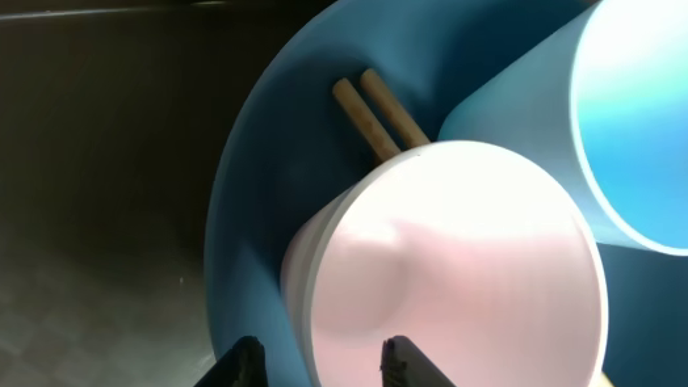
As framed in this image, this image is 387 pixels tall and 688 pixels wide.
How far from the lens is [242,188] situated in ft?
0.42

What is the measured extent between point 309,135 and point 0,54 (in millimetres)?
114

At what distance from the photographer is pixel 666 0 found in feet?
0.41

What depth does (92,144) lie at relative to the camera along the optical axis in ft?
0.49

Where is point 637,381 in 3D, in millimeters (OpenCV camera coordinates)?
(121, 78, 179)

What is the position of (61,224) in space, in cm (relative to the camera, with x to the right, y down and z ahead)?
(-10.1, 1.1, 14.5)

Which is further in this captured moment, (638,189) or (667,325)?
(667,325)

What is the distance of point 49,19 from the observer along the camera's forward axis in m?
0.15

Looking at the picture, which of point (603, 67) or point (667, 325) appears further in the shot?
point (667, 325)

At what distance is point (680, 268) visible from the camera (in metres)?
0.18

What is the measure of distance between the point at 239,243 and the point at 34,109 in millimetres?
92

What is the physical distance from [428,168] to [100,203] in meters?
0.12

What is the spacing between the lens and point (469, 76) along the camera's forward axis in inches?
7.39

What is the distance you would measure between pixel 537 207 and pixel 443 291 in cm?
5.4

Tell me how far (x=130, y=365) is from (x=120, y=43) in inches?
4.71

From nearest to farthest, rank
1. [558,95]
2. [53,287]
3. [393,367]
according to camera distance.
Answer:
[393,367] < [558,95] < [53,287]

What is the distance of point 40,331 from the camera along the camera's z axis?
140 millimetres

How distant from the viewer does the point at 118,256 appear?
0.492 feet

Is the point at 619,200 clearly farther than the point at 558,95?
Yes

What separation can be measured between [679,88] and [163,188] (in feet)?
0.59

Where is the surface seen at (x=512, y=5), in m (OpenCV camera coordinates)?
(0.063, -0.070, 0.164)

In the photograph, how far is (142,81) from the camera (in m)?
0.16

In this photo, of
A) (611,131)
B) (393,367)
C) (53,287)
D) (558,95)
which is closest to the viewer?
(393,367)
